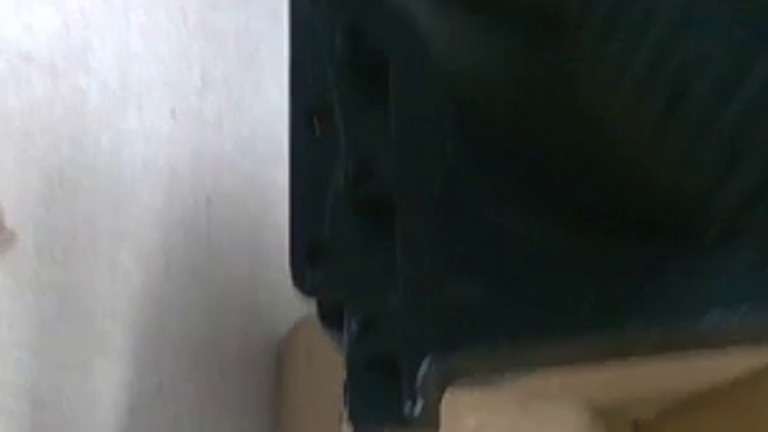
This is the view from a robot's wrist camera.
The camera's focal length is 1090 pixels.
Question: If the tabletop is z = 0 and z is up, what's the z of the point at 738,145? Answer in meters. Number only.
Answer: 0.145

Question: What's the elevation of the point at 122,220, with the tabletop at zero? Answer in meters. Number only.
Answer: 0.000

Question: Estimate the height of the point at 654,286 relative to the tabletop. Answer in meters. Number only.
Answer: 0.127

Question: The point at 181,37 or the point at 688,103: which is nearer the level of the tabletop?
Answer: point at 181,37

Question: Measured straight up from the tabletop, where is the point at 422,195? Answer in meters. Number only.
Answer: 0.108

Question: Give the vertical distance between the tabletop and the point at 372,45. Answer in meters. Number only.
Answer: 0.098

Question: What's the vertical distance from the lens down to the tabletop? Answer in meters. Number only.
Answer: 0.219

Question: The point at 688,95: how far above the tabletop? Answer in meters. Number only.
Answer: 0.148

